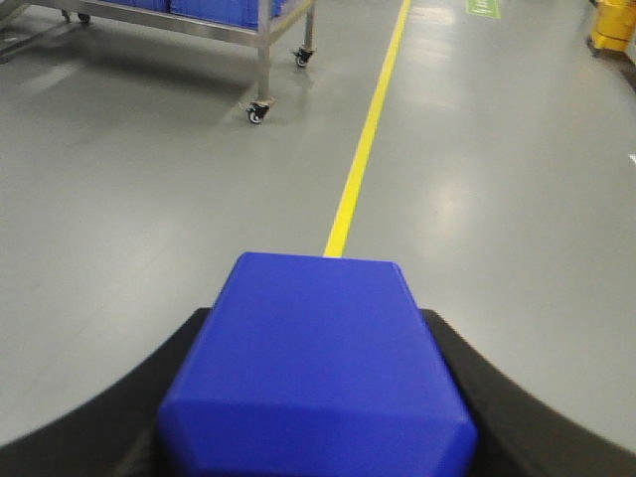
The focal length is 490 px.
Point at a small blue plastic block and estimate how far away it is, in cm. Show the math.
Pixel: (314, 375)
Edge pixels: (184, 365), (444, 365)
Size in the image = 444 - 184 = 260 px
True size ~ 4.6 cm
Distance = focal length * true size / size in the image = 490 * 4.6 / 260 = 8.7 cm
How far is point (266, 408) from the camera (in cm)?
7.5
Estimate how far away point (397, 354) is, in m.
0.090
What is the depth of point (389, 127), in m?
2.311
